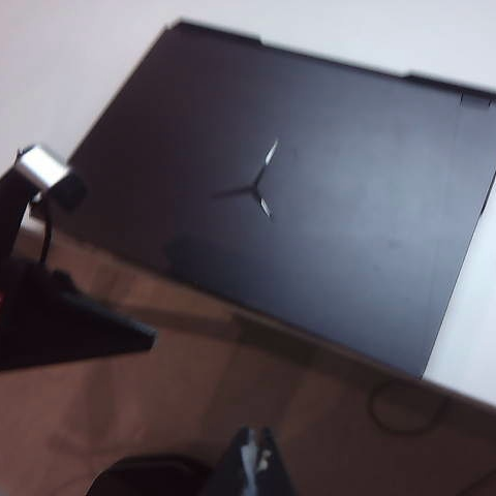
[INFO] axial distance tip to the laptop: 30.0cm.
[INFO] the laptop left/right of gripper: Right.
